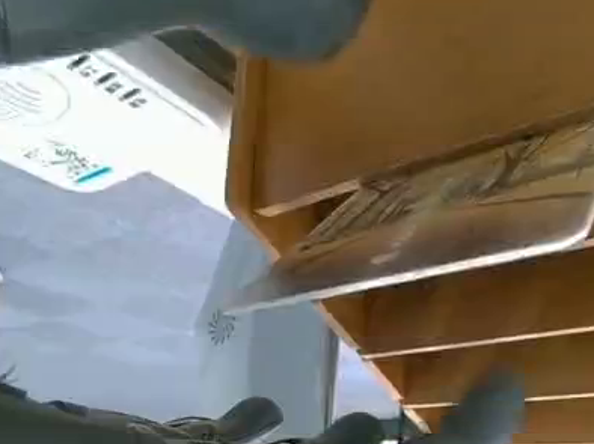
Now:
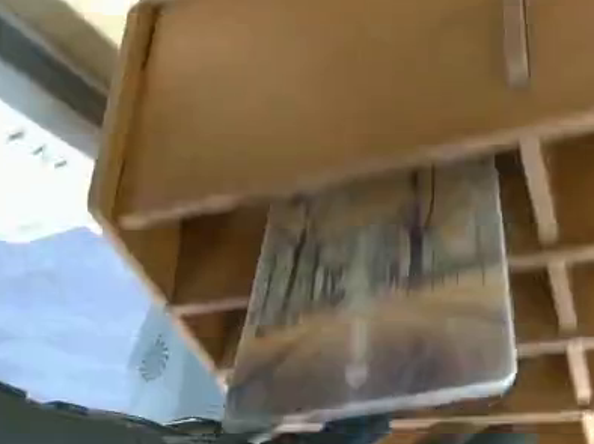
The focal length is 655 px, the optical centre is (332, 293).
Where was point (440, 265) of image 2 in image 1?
moved
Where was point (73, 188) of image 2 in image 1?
[159, 132]
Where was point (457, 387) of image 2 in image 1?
moved
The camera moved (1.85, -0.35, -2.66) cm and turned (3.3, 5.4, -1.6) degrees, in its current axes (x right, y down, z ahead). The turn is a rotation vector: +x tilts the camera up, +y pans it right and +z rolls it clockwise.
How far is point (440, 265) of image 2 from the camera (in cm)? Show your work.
In image 1: it moved, so can't triangulate
Estimated depth ≈ 11.4 cm
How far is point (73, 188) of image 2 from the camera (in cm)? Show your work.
In image 1: (159, 132)
Lens distortion: small
With the camera's turn undone = (159, 132) rotated by (-3.3, -5.4, 1.6) degrees = (98, 162)
Disparity in y = 162 - 188 = -26 px
Pixels from centre = 162 - 293 = -131 px
Depth = (focal length * move down - pixels from centre * move ahead) / disparity = (655 * (-0.35) - (-131) * (-2.66)) / (-26) = (-229.25 - 348.46) / (-26) = -577.71 / (-26) = 22.2 cm
